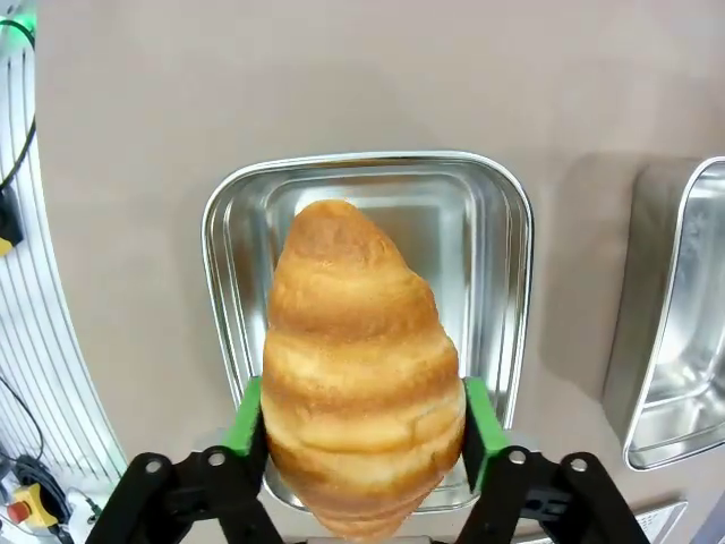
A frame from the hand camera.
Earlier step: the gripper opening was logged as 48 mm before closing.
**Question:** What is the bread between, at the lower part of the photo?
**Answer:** The bread is between the two green-tipped fingers of the gripper.

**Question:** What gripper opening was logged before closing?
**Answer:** 48 mm

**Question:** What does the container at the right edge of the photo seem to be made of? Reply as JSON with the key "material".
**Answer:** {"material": "metal"}

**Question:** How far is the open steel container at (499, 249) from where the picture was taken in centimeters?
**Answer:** 18.4

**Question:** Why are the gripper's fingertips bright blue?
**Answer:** The fingertips are not blue; they are green.

